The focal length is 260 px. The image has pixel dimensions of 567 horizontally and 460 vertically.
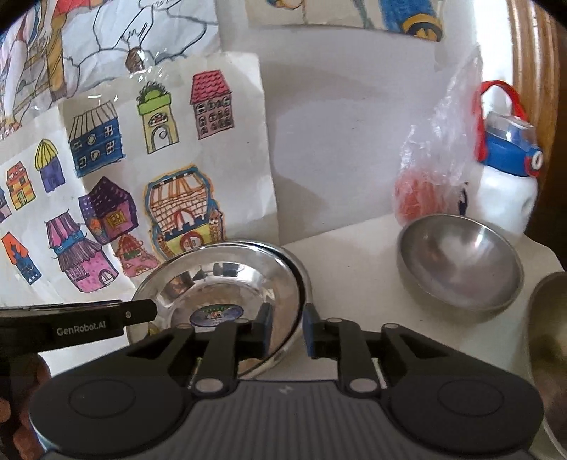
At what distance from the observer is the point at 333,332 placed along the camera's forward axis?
0.311 ft

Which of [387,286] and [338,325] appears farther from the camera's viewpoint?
[387,286]

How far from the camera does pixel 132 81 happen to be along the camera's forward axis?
169 mm

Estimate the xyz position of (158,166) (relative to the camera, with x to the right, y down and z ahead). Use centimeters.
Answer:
(-12.4, -7.6, 22.6)

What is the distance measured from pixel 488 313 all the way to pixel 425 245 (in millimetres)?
90

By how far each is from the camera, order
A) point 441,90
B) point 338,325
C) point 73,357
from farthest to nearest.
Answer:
point 441,90 → point 73,357 → point 338,325

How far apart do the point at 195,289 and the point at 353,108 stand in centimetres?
25.5

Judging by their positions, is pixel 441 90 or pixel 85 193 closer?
pixel 85 193

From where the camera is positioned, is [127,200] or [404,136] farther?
[404,136]

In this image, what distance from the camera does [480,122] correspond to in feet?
0.640

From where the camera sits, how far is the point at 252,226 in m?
0.286

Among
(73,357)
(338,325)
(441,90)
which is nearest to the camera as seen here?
(338,325)

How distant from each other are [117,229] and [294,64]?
24.9cm

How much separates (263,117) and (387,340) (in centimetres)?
22.5

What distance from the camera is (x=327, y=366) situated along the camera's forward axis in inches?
7.49

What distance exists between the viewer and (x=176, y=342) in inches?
2.95

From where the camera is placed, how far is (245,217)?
280 millimetres

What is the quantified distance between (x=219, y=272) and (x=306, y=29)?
26.3cm

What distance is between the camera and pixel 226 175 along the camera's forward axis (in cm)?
25.5

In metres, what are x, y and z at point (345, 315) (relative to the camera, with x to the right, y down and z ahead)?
(0.053, 0.064, 0.226)

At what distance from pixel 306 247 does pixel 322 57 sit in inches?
8.41

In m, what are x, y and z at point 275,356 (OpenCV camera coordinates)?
(-0.007, 0.072, 0.160)

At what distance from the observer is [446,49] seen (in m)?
0.225
